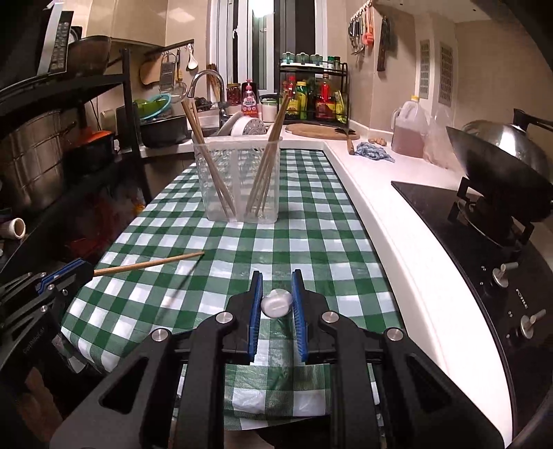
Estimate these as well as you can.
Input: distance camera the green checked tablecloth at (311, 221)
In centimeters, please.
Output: 39.4
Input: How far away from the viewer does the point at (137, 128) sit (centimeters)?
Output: 80.9
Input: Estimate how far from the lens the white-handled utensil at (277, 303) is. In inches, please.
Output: 4.0
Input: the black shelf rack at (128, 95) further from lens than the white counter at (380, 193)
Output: yes
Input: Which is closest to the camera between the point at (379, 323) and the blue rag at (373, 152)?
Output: point at (379, 323)
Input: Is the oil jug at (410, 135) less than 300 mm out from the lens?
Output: no
